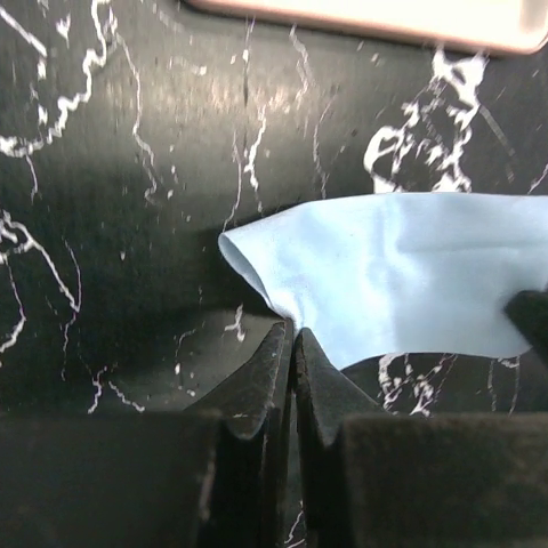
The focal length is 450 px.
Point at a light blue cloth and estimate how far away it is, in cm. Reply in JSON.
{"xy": [411, 274], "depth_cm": 17.5}
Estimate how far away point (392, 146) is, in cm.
19.6
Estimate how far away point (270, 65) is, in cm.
17.1
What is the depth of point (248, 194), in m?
0.18
